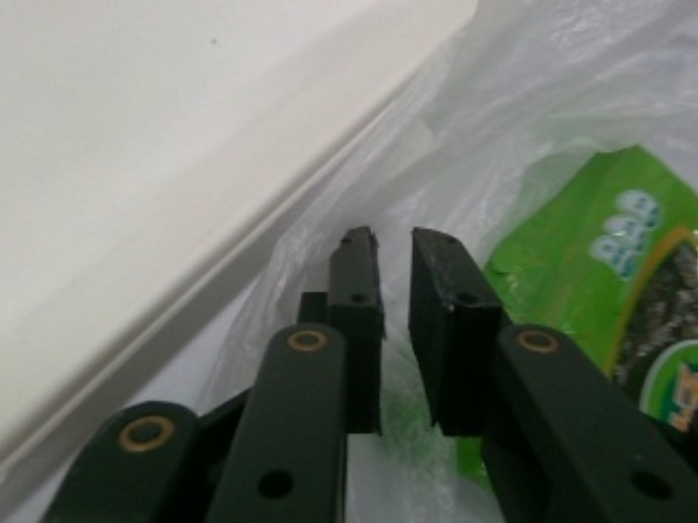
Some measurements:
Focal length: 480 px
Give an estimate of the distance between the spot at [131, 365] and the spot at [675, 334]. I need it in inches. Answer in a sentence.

The distance separating the spot at [131, 365] and the spot at [675, 334] is roughly 5.3 in.

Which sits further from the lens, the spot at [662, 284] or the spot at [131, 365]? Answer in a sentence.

Of the spot at [131, 365] and the spot at [662, 284], the more distant from the viewpoint is the spot at [662, 284].

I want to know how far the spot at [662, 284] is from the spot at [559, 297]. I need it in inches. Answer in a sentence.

The 3D distance between the spot at [662, 284] and the spot at [559, 297] comes to 1.4 in.

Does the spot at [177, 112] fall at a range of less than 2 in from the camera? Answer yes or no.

No.

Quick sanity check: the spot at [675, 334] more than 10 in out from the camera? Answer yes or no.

No.

